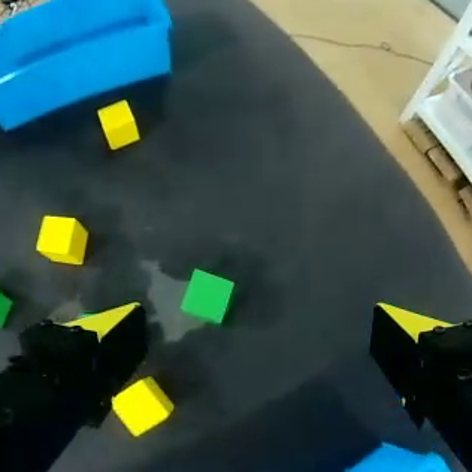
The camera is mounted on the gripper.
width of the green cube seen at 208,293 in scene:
3.1 centimetres
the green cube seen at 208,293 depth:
20.3 centimetres
